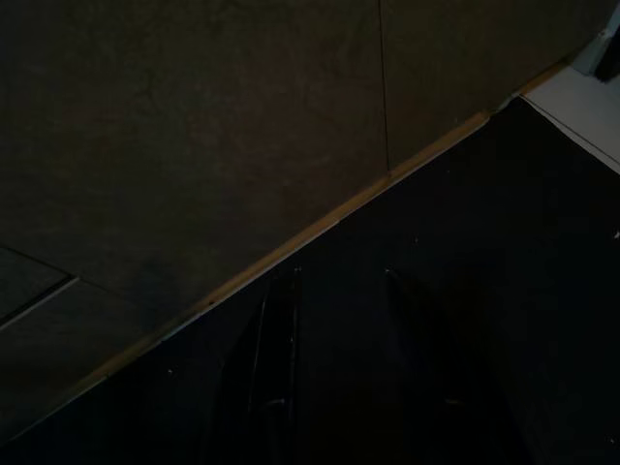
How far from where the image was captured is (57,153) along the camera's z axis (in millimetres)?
397

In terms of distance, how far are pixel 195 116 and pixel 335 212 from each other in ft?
1.331

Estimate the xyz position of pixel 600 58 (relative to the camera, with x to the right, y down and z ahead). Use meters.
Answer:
(0.604, -0.343, 0.822)

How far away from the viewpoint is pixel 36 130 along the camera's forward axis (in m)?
0.370

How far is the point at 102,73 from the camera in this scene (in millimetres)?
362

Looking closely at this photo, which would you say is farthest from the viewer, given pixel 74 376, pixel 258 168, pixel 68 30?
pixel 74 376

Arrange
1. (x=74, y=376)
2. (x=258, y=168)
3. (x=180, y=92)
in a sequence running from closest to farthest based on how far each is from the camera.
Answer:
(x=180, y=92) → (x=258, y=168) → (x=74, y=376)

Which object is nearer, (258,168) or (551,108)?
(258,168)

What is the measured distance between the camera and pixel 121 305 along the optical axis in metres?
0.650

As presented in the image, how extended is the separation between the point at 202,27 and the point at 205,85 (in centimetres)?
6.3

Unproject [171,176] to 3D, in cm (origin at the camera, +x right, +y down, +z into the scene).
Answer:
(-17.4, -5.9, 49.7)

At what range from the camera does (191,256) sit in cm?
64.9

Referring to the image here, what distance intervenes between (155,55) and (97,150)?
0.121 meters

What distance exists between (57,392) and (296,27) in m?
0.766

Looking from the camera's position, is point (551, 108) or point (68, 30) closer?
point (68, 30)

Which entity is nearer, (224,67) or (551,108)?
(224,67)

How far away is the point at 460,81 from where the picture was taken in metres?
0.690

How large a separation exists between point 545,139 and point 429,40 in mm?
405

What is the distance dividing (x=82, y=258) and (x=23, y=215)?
10.7 cm

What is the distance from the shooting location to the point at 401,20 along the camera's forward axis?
0.505 m

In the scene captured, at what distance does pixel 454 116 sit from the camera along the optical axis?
0.782 meters

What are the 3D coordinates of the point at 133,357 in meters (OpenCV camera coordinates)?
(-0.335, 0.254, 0.743)

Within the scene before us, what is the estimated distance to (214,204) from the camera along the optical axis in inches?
22.83
